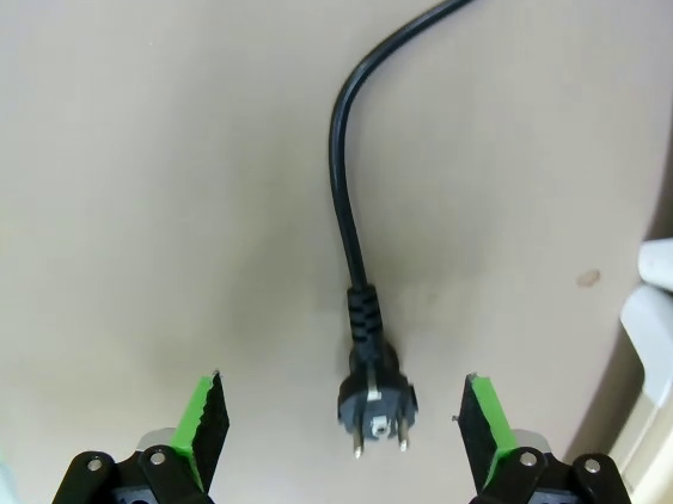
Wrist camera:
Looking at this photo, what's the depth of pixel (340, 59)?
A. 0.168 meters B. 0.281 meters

A. 0.168 meters

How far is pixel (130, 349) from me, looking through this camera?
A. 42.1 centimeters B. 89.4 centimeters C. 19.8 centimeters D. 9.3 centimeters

C. 19.8 centimeters

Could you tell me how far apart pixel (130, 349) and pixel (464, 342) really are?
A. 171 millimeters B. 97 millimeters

A. 171 millimeters

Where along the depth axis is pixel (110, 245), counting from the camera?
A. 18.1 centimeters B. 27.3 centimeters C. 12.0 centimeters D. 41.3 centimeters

A. 18.1 centimeters

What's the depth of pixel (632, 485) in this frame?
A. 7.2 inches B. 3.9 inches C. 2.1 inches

A. 7.2 inches

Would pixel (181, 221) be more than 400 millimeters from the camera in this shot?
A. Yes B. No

B. No

